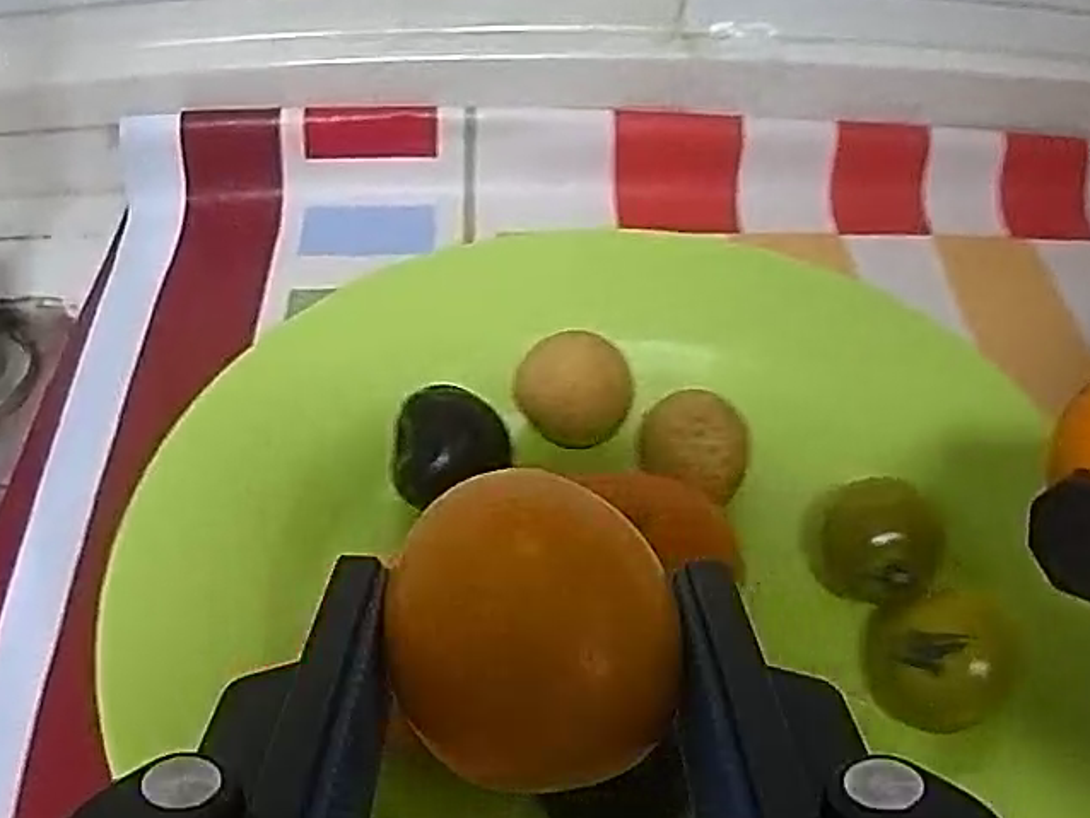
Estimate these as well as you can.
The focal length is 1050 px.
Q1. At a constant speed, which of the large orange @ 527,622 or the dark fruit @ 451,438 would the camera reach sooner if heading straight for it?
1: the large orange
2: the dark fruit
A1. 1: the large orange

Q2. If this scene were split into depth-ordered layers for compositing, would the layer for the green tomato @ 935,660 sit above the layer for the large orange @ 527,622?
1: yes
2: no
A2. 2: no

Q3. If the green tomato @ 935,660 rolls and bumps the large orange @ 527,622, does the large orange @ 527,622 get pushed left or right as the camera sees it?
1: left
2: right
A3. 1: left

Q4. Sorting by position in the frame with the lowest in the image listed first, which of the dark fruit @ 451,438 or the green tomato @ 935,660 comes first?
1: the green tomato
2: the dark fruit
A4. 1: the green tomato

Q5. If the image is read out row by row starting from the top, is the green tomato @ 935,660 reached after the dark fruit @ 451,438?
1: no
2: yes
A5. 2: yes

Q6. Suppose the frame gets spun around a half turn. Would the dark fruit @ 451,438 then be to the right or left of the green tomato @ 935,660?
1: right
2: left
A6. 1: right

